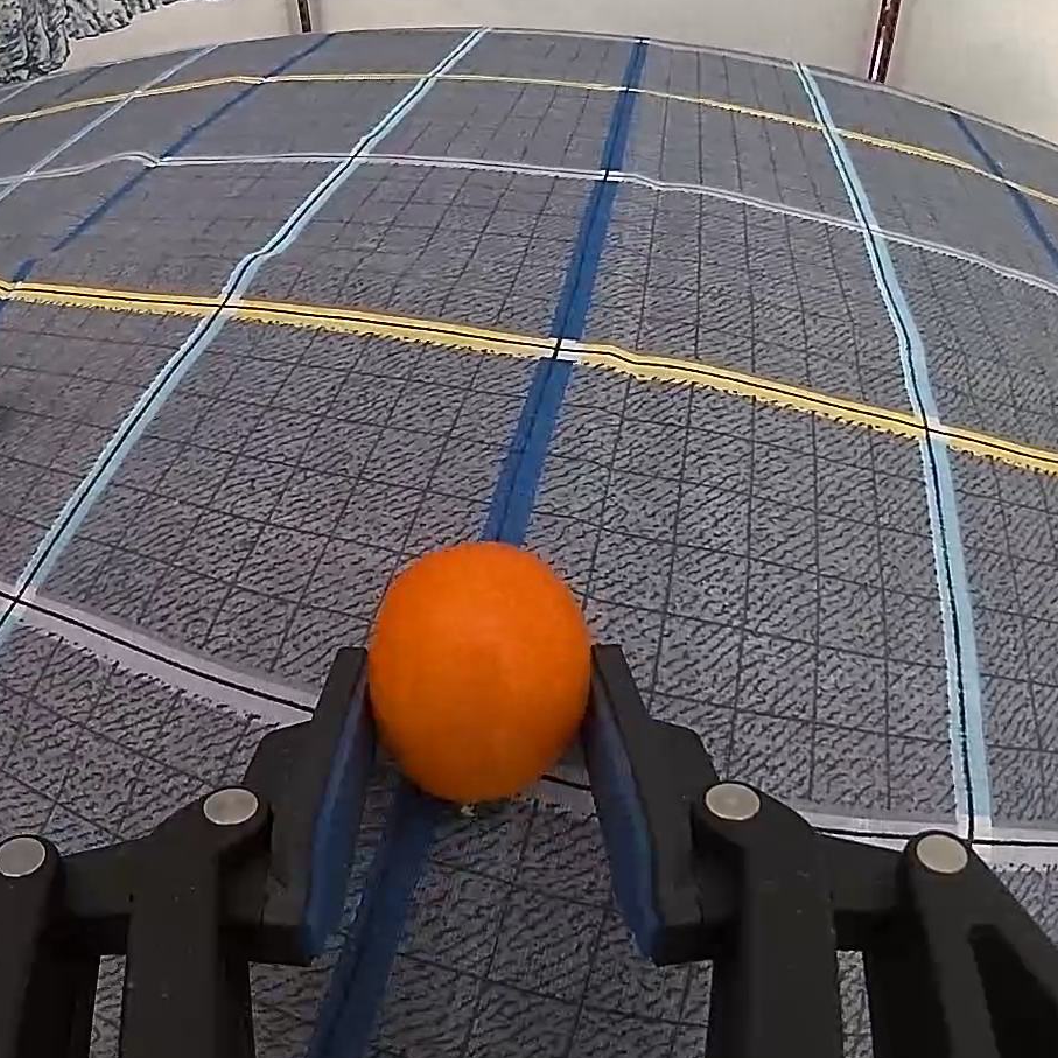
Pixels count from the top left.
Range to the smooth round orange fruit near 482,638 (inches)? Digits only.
3.9
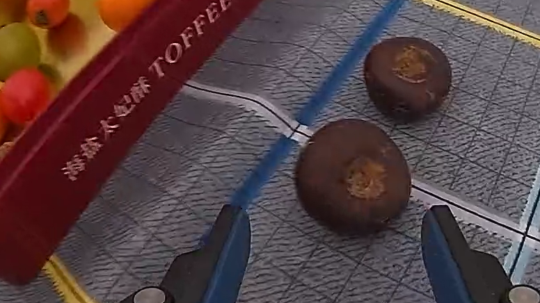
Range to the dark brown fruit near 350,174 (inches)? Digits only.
5.4
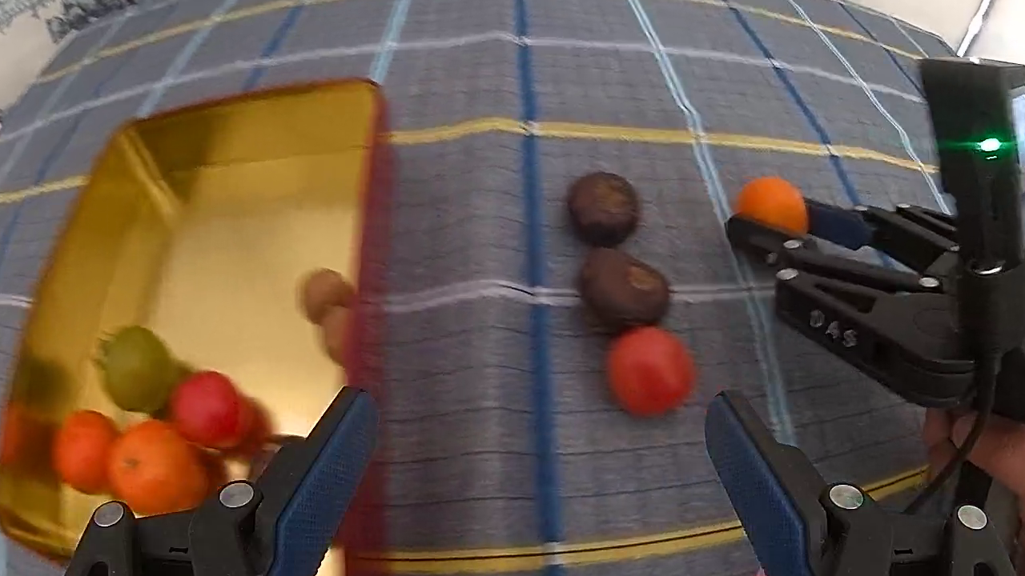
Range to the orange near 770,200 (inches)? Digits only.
8.4
